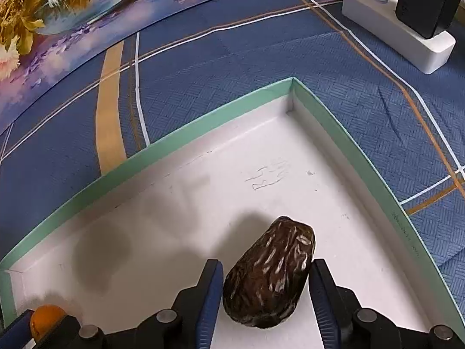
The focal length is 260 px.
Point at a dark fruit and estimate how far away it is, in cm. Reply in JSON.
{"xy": [263, 286], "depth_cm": 10.3}
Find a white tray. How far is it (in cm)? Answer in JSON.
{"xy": [115, 255], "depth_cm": 15.4}
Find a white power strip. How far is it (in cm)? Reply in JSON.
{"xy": [371, 6], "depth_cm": 18.0}
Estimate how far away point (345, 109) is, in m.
0.170
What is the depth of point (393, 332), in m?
0.064
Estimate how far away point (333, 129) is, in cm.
14.1
